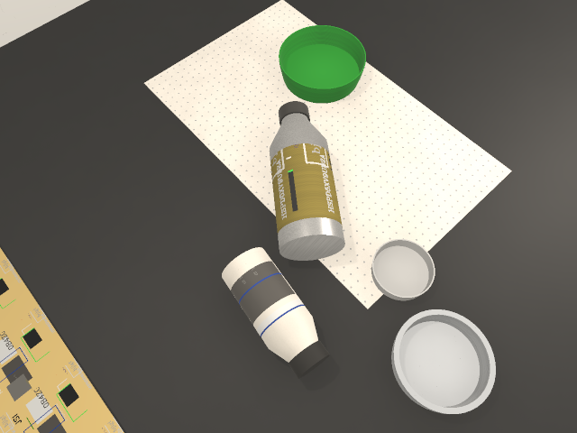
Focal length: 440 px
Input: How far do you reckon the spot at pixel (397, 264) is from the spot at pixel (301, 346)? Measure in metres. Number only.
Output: 0.119
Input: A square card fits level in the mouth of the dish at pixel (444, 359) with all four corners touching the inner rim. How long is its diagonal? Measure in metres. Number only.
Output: 0.068
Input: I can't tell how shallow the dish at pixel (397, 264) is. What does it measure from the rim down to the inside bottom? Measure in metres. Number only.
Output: 0.011
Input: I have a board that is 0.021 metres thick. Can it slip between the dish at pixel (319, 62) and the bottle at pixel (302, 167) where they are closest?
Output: yes
